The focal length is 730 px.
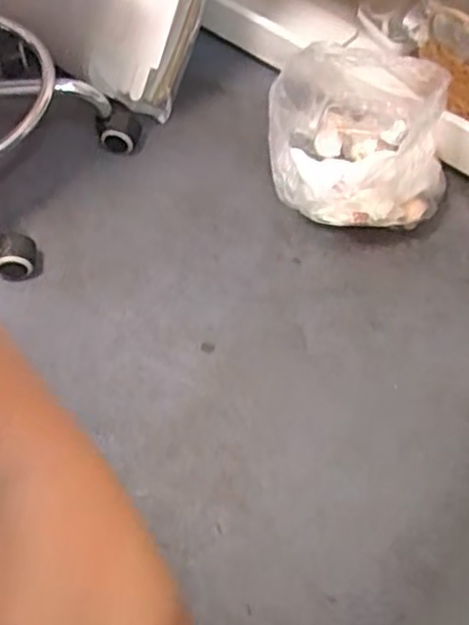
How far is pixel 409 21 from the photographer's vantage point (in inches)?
42.98

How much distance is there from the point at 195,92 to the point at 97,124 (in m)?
0.19

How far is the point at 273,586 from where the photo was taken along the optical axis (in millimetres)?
818

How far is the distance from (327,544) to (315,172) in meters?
0.50

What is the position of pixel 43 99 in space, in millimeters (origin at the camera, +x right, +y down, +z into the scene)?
(-271, -302, 1020)

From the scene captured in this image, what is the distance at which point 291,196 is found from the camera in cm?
93.9

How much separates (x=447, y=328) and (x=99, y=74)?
63.6 cm

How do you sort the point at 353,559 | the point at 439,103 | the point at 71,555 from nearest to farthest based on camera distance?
the point at 71,555
the point at 353,559
the point at 439,103

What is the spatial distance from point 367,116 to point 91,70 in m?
0.43

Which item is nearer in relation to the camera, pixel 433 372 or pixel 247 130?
pixel 433 372

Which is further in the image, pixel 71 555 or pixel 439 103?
pixel 439 103

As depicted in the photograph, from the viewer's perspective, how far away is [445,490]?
87.4 cm

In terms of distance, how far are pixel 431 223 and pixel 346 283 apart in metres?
0.15

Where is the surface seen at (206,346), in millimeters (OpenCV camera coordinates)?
(-37, 44, 959)

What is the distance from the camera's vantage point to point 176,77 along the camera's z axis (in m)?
1.14

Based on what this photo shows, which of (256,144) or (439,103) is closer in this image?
(439,103)

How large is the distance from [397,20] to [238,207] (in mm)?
396

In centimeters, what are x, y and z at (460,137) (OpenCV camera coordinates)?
(31.7, -24.6, 101.6)

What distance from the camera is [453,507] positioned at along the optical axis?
2.838 ft

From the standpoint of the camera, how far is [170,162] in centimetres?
112.7

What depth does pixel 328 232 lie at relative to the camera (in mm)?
1028

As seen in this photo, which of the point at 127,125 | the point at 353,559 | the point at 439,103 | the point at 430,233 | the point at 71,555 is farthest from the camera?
the point at 127,125

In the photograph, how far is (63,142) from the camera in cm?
120.9
